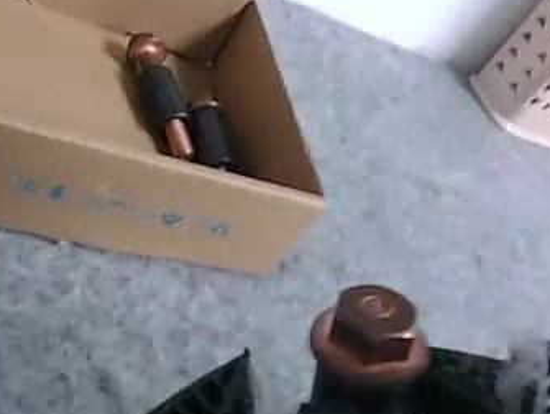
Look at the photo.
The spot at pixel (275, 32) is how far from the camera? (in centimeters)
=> 51.9 centimeters.
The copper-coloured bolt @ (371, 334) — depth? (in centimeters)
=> 12.3 centimeters.
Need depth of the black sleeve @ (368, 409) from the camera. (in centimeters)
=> 12.9 centimeters.
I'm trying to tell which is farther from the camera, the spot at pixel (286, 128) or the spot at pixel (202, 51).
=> The spot at pixel (202, 51).
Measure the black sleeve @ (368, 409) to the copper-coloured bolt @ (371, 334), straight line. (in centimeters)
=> 1.6 centimeters.
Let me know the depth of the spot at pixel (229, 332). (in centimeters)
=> 30.2 centimeters.
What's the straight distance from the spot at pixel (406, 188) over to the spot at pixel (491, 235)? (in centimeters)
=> 7.5 centimeters.
